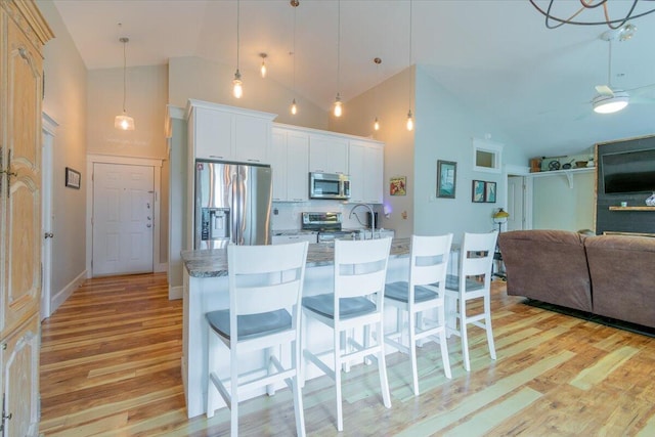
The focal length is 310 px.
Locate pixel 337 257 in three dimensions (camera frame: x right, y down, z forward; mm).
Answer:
(54, 214, 1719)

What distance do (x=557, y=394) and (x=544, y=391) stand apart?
66mm

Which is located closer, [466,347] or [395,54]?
[466,347]

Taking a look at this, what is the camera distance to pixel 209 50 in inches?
188

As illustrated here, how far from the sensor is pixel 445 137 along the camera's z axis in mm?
5121

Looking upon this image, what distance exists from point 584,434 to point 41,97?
3.26 m

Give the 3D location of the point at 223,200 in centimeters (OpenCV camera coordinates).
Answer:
(-129, -23, 386)

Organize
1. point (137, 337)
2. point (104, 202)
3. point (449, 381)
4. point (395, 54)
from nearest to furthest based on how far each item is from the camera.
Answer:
point (449, 381) → point (137, 337) → point (395, 54) → point (104, 202)

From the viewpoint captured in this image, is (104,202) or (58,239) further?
(104,202)

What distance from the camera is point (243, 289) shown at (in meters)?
1.47

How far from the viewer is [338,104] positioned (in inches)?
120

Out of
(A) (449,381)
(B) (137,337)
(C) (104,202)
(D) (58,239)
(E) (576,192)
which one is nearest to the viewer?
(A) (449,381)

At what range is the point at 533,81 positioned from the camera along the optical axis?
15.0ft

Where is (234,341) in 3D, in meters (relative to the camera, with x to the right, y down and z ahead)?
(-0.44, 0.58, 1.49)

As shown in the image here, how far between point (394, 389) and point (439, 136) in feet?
13.4

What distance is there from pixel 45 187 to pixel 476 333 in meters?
4.74

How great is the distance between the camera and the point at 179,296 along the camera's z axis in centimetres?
418

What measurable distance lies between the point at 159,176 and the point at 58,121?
6.93ft

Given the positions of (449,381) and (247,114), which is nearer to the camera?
(449,381)

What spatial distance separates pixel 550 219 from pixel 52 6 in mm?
9382

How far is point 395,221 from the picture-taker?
5.09m

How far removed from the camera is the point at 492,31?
148 inches

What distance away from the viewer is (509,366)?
239cm
